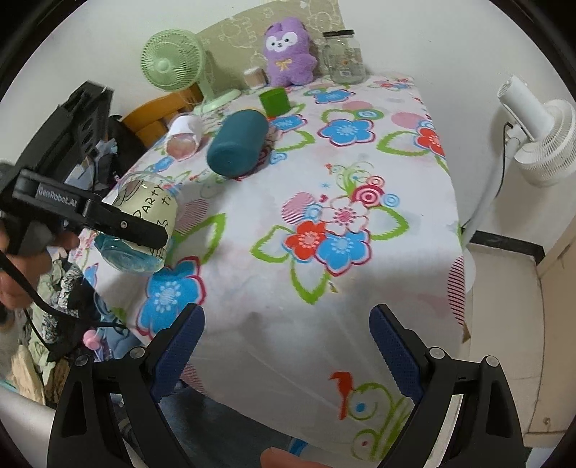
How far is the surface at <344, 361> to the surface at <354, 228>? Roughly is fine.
10 cm
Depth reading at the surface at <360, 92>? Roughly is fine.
36 cm
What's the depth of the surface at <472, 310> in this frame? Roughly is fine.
65 cm
